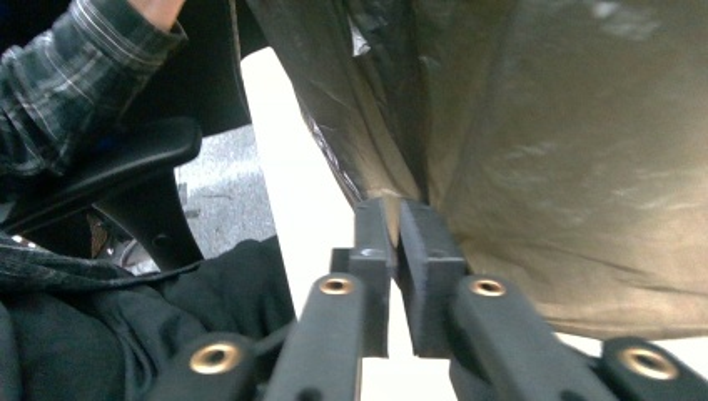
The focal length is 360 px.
**For this photo, is the surface at [85, 152] or the surface at [249, 326] closer to the camera?**
The surface at [249, 326].

**Which has the larger depth value, the surface at [167, 121] or the surface at [101, 228]?**
The surface at [101, 228].

**How far from the surface at [167, 121] is the surface at [249, 326]? Give it in centimeters.**
27.9 centimetres.

**In the actual world, the surface at [87, 296] is how far from the surface at [171, 29]? Give it in centimeters.**
28.0 centimetres.

